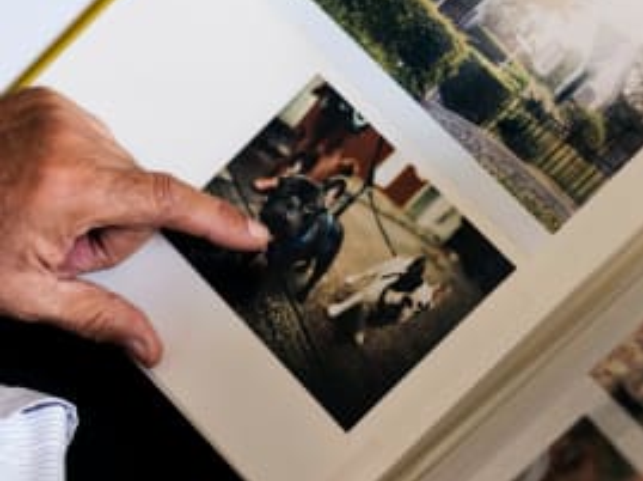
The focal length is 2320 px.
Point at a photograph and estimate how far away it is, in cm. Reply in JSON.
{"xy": [345, 254], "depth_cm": 100.9}
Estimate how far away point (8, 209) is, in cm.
105.5
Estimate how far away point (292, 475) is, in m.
0.998
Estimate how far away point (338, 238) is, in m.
1.010
